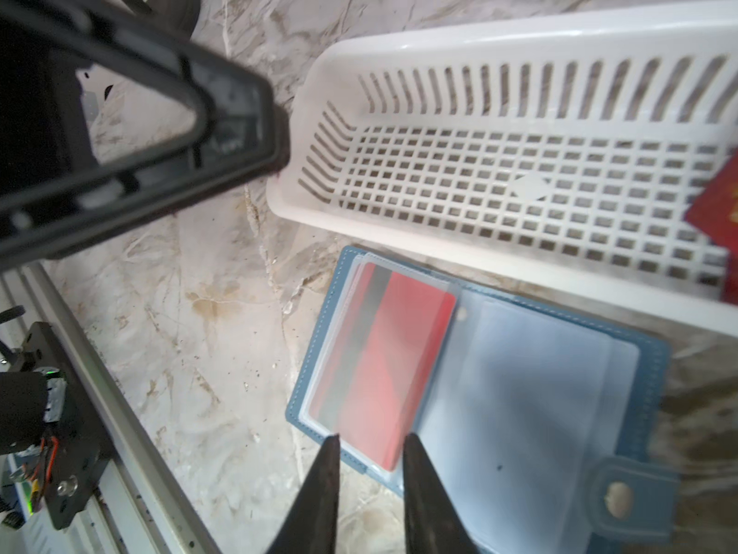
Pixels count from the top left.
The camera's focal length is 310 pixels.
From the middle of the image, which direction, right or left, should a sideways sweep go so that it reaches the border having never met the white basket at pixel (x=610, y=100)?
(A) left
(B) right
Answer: A
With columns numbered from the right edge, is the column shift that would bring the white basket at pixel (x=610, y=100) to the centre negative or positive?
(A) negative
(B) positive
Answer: B
